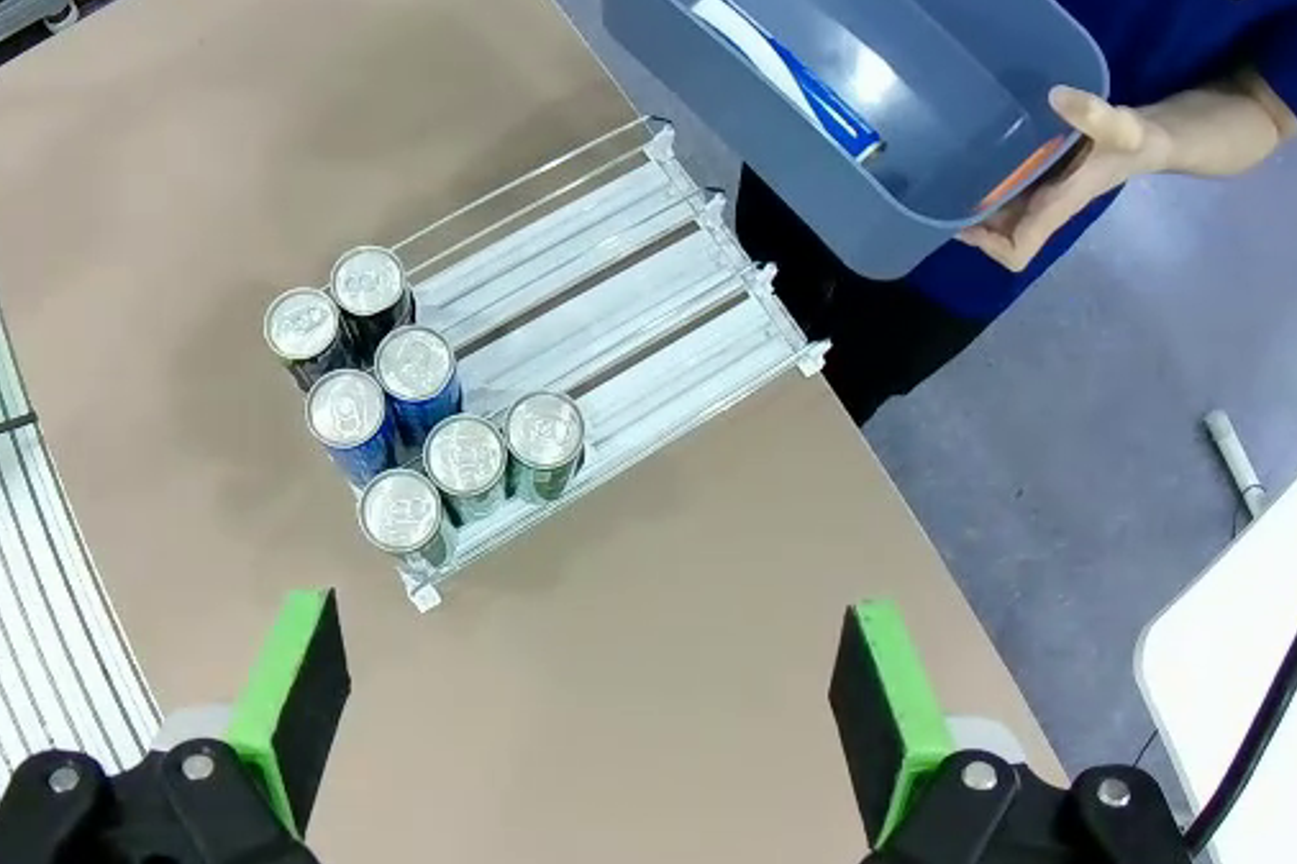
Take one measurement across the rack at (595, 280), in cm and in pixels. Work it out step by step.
Real size: about 26.1 cm
Edge pixels: (458, 210), (619, 472)
Size in the image = sqrt((619 - 458)^2 + (472 - 210)^2) = 308 px
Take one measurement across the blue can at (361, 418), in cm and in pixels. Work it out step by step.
Real size: about 4.7 cm
Edge pixels: (323, 444), (384, 403)
Size in the image = sqrt((384 - 323)^2 + (444 - 403)^2) = 73 px
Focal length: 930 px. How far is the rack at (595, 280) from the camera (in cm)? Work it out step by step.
Distance from the camera = focal length * real size / size in the image = 930 * 26.1 / 308 = 78.8 cm
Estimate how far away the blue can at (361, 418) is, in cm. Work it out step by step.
Distance from the camera = focal length * real size / size in the image = 930 * 4.7 / 73 = 59.9 cm
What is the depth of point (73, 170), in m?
0.77
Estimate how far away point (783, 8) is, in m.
0.56
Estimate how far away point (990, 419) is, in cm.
171.8
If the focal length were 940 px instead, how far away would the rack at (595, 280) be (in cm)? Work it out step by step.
Distance from the camera = focal length * real size / size in the image = 940 * 26.1 / 308 = 79.7 cm
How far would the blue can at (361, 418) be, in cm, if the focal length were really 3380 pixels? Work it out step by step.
Distance from the camera = focal length * real size / size in the image = 3380 * 4.7 / 73 = 217.6 cm
